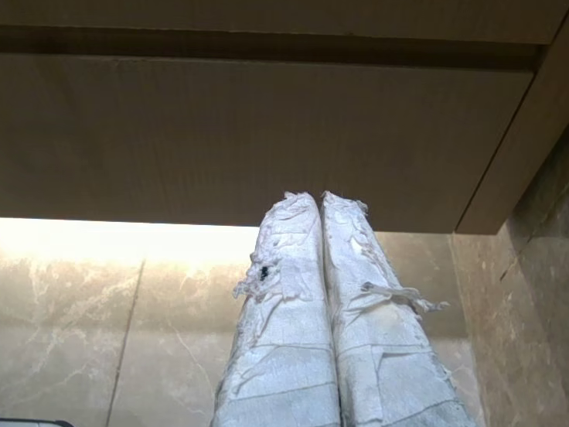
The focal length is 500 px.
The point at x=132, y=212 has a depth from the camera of 0.677 m.
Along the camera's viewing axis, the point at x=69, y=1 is 0.447 m out.
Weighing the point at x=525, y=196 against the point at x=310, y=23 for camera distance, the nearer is the point at x=310, y=23.
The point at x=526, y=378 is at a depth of 0.632 m.
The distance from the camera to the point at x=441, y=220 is 0.684 m.
